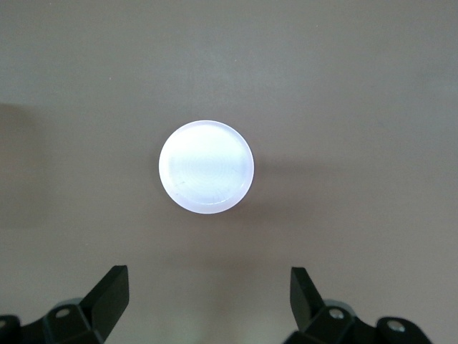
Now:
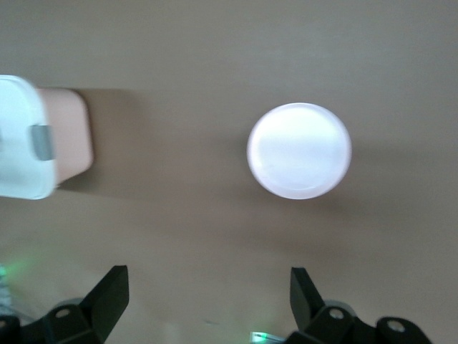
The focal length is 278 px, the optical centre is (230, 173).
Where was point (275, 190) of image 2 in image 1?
[188, 206]
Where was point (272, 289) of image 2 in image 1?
[192, 308]
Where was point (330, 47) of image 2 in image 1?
[231, 70]
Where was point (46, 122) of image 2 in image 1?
out of view
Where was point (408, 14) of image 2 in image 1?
[292, 46]
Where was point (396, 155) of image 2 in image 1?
[294, 166]
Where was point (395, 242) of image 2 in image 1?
[300, 246]
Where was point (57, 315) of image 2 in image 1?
on the gripper
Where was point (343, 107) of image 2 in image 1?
[246, 125]
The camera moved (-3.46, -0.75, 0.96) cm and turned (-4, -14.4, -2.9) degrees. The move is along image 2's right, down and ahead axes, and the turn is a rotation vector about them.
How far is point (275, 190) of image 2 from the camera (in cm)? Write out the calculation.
Same point in image 1: (188, 206)
Lens distortion: small
Corrected for the turn = (188, 206) rotated by (4, 14.4, 2.9) degrees = (257, 186)
Shift in x = 257 − 275 = -18 px
Pixels from centre = 257 − 230 = 27 px
Depth = (focal length × move right − pixels from centre × move ahead) ÷ shift = (278 × (-3.46) − 27 × 0.96) ÷ (-18) = (-961.88 − 25.92) ÷ (-18) = -987.8 ÷ (-18) = 54.9 cm
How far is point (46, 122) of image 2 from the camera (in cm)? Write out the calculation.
Same point in image 1: out of view, so can't triangulate
Estimated depth ≈ 51.1 cm
